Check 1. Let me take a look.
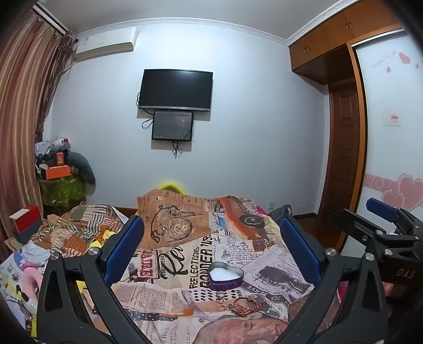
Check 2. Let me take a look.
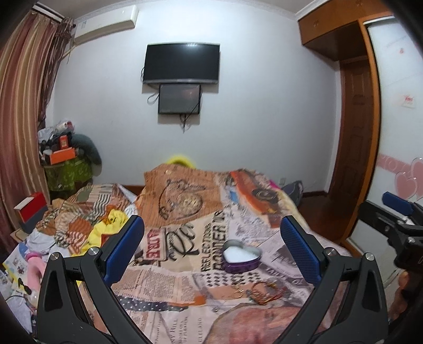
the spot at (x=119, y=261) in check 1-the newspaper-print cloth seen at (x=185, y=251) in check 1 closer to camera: spot at (x=119, y=261) in check 1
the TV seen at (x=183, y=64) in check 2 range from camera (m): 1.277
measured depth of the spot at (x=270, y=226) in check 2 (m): 0.504
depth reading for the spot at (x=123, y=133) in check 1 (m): 1.484
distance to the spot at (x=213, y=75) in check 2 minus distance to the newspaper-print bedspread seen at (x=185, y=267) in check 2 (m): 1.013
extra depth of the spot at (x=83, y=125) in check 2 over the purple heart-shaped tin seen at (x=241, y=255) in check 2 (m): 0.992
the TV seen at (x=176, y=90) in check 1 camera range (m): 1.443
